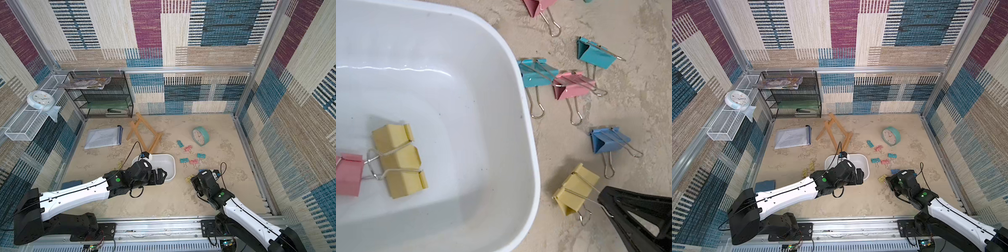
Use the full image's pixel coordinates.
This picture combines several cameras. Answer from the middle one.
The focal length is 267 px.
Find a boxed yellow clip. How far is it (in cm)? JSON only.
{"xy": [398, 165], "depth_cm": 19.2}
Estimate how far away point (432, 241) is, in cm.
21.2
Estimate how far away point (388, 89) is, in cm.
21.2
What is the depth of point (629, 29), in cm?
40.0
